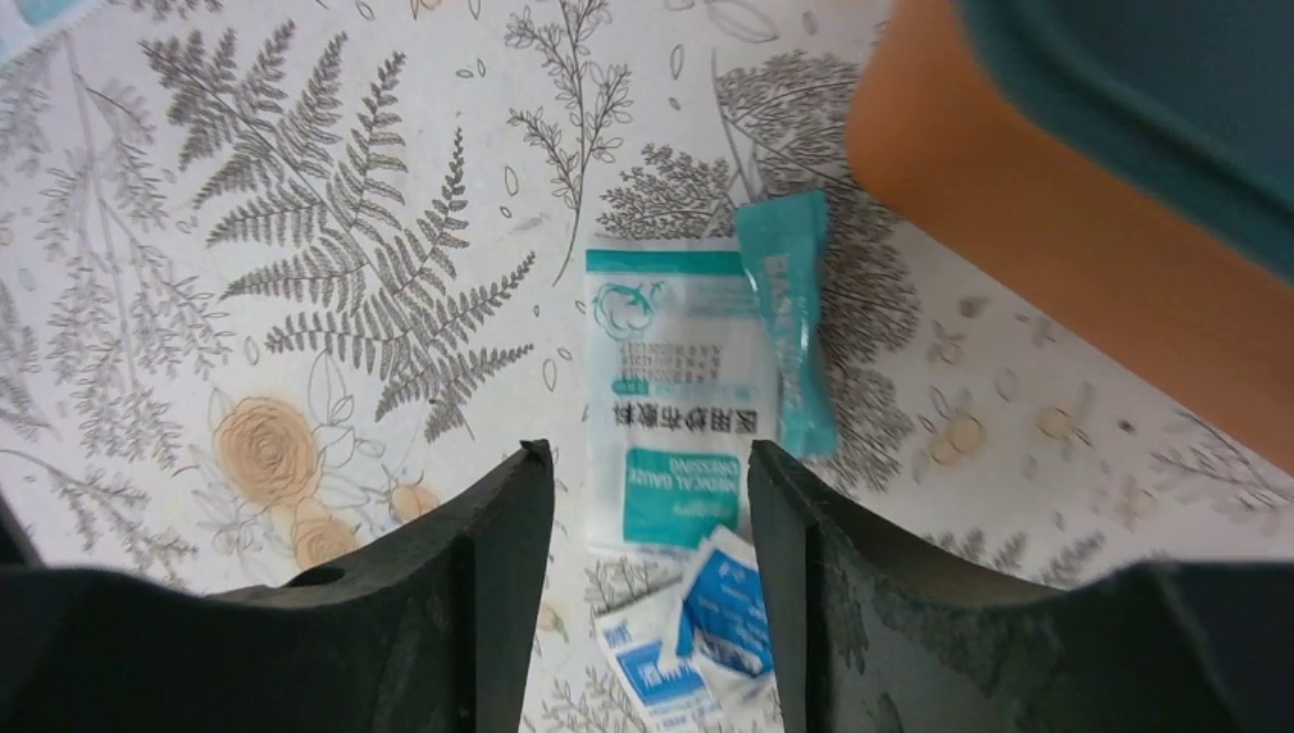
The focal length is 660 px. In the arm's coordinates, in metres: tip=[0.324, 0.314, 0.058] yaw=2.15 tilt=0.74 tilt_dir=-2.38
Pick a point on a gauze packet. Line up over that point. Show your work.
Gauze packet: at (681, 350)
Where the gripper would land: (679, 408)
Error right in the picture ≈ 0.001 m
Error up in the picture ≈ 0.017 m
Picture right, in the arm's axes = (cos(yaw), sin(yaw)) = (cos(2.15), sin(2.15)) = (-0.547, 0.837)
Picture up, in the arm's axes = (-sin(yaw), cos(yaw)) = (-0.837, -0.547)
Move = error right · picture right + error up · picture up = 0.001 · (-0.547, 0.837) + 0.017 · (-0.837, -0.547) = (-0.015, -0.008) m
Goal = tip + move = (0.324, 0.314) + (-0.015, -0.008) = (0.309, 0.306) m
Length of the move = √((-0.015)² + (-0.008)²) = 0.017 m
Lined up to begin with (within 0.02 m)? 0.017 < 0.02, so yes
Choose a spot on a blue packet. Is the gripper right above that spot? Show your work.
Blue packet: at (778, 222)
Where the gripper would land: (679, 408)
Error right in the picture ≈ 0.028 m
Error up in the picture ≈ 0.054 m
Picture right, in the arm's axes = (cos(yaw), sin(yaw)) = (cos(2.15), sin(2.15)) = (-0.547, 0.837)
Picture up, in the arm's axes = (-sin(yaw), cos(yaw)) = (-0.837, -0.547)
Move = error right · picture right + error up · picture up = 0.028 · (-0.547, 0.837) + 0.054 · (-0.837, -0.547) = (-0.061, -0.006) m
Goal = tip + move = (0.324, 0.314) + (-0.061, -0.006) = (0.263, 0.308) m
Length of the move = √((-0.061)² + (-0.006)²) = 0.061 m
Lined up (within 0.02 m)? 0.061 ≥ 0.02, so no
